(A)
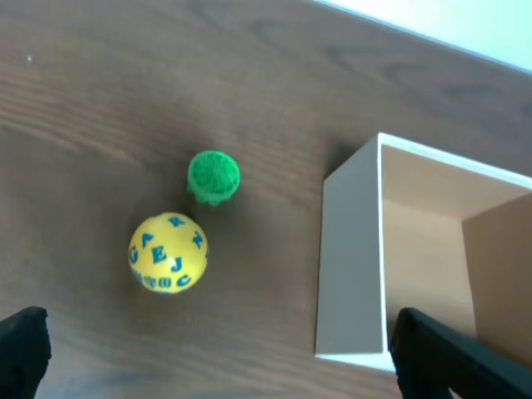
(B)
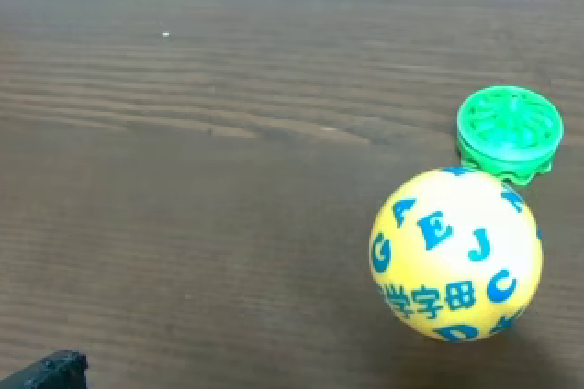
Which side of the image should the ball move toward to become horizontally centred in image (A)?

right

